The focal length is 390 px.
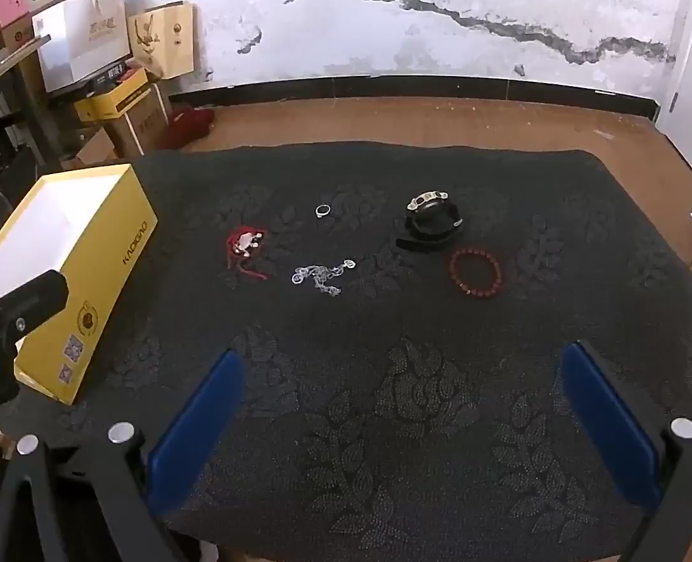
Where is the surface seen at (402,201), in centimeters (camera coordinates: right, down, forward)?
(7.5, -10.5, 50.5)

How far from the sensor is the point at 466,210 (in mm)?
481

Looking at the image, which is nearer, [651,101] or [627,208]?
[627,208]

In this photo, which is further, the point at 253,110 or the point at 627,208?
the point at 253,110

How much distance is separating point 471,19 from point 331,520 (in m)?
1.682

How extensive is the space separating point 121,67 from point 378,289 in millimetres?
1531

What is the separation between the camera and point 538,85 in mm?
1415

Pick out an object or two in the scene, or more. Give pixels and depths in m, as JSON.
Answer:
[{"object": "yellow box", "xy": [104, 261], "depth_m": 0.424}]

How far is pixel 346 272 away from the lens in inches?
17.40

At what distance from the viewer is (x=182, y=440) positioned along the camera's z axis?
8.3 centimetres

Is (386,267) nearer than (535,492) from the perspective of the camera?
No

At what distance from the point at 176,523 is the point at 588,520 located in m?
0.362

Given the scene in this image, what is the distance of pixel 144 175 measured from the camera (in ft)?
2.081

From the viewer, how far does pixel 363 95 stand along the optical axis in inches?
63.78

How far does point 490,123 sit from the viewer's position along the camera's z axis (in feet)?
4.586

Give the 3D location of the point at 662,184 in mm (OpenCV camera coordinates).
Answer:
(1196, -343, 1082)

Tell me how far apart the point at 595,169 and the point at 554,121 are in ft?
3.669

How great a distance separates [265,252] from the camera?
47.6 cm
